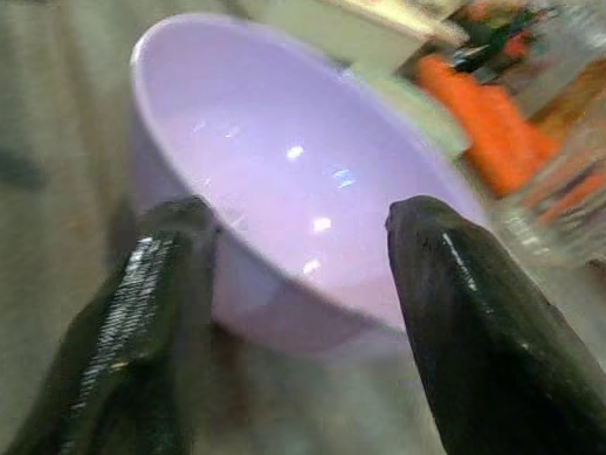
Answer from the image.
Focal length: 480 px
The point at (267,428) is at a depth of 139 mm.
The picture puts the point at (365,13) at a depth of 356 mm.
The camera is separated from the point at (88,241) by 145 mm.
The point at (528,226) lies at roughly 320 mm from the camera.
